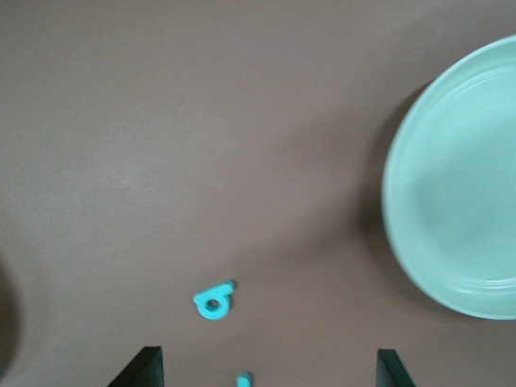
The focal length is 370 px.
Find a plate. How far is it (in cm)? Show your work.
Position in the image: (502, 176)
Edge pixels: (488, 44), (488, 318)
Apparent size = 318 - 44 = 274 px
Actual size ~ 19.2 cm
Depth = focal length * actual size / apparent size = 370 * 19.2 / 274 = 25.9 cm
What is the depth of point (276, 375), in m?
0.309
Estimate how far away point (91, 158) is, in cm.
26.4
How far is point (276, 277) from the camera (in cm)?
28.8
